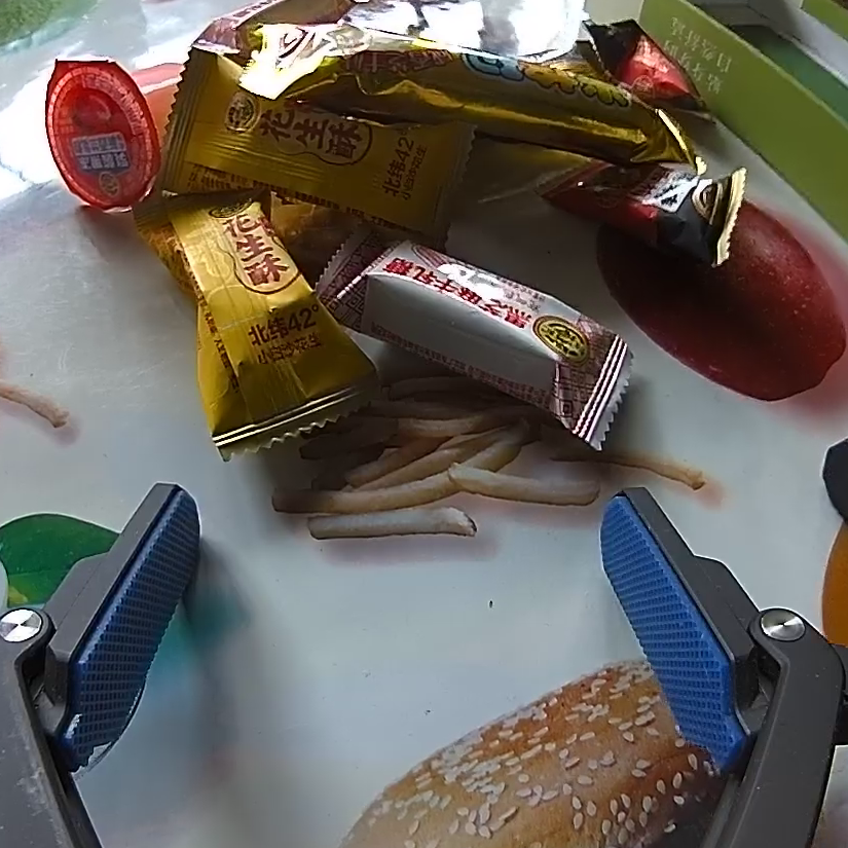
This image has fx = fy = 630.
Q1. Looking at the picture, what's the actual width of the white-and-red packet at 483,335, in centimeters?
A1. about 2.4 cm

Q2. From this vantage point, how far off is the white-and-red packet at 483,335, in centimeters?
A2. about 13.0 cm

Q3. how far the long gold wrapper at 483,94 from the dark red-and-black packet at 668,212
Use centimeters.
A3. about 5.8 cm

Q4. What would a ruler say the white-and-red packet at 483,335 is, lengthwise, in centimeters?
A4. about 6.3 cm

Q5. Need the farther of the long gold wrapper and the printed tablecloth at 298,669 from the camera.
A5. the long gold wrapper

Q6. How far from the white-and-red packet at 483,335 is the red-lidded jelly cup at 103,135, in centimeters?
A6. about 11.5 cm

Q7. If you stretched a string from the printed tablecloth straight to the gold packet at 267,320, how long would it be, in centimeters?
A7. about 7.0 cm

